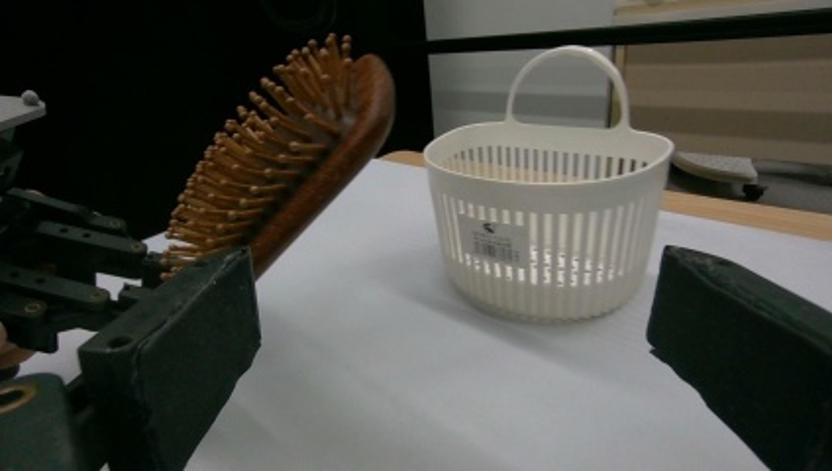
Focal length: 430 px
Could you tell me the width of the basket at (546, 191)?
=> about 0.163 meters
